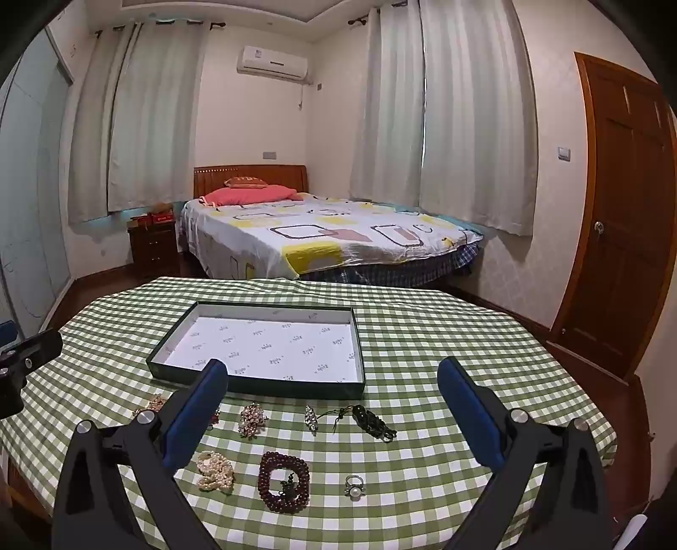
Along the viewing direction, how far away is the point at (x=196, y=225), in m? roughly 1.682 m
Can you tell how far the point at (x=528, y=359) is from the camera, in m? roughly 0.401 m
Can you tell me which is farther away, the point at (x=418, y=440) or the point at (x=206, y=402)? the point at (x=418, y=440)
